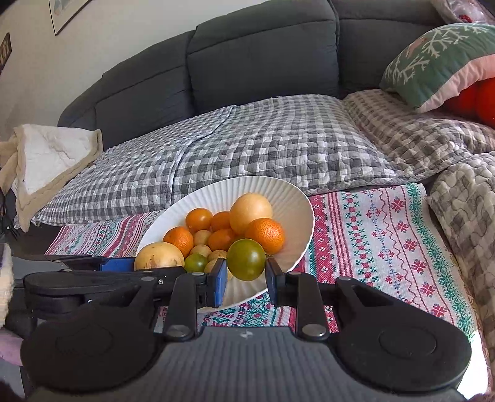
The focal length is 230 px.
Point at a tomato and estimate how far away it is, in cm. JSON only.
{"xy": [246, 257], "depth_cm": 13.5}
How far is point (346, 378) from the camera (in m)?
0.037
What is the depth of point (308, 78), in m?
0.635
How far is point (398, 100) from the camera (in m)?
0.421
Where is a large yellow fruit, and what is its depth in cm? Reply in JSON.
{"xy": [158, 254], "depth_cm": 20.3}
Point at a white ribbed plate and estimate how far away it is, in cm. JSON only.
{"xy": [293, 211], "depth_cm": 25.0}
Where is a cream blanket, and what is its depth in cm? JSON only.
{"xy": [59, 152], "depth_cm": 95.3}
